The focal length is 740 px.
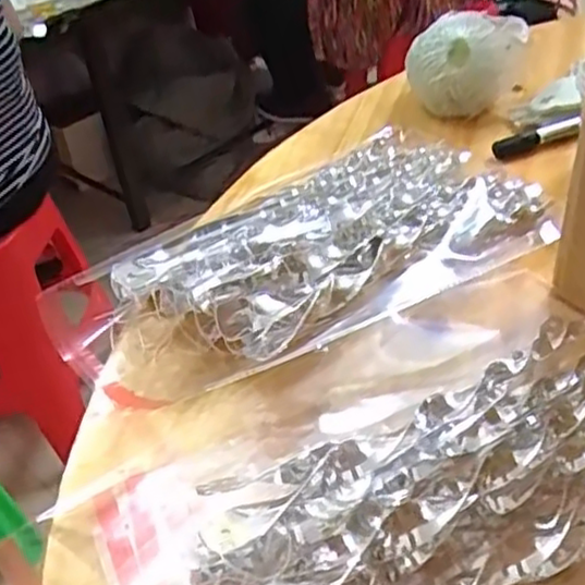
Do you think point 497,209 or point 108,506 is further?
point 497,209

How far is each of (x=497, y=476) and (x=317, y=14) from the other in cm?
173.7

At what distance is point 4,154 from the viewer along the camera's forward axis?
1.146m

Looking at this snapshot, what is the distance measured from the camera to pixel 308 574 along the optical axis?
329 millimetres

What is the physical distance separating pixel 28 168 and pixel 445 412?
3.175ft

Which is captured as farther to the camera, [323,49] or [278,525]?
[323,49]

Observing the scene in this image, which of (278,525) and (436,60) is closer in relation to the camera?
(278,525)

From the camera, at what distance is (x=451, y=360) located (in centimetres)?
49.2

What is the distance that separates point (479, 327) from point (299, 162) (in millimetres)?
283

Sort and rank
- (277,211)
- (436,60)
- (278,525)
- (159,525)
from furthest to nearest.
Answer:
(436,60)
(277,211)
(159,525)
(278,525)

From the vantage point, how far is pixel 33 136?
3.911 feet

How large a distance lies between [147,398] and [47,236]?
35.22 inches

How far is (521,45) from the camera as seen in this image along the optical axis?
2.420 feet

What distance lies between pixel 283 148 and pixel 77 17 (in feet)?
4.022

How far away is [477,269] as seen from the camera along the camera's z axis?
1.727 ft

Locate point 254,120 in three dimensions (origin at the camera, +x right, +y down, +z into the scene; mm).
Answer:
(-125, -563, 2441)

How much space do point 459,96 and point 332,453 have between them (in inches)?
19.05

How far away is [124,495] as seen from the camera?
0.418 meters

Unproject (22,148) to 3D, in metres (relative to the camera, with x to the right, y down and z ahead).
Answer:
(-0.429, -0.229, 1.177)

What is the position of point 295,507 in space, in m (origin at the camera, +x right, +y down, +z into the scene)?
(0.002, 0.104, 0.359)

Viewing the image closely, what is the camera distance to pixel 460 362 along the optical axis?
49.4 cm

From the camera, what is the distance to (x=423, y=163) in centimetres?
63.3

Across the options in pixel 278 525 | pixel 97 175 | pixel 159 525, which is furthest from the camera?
pixel 97 175
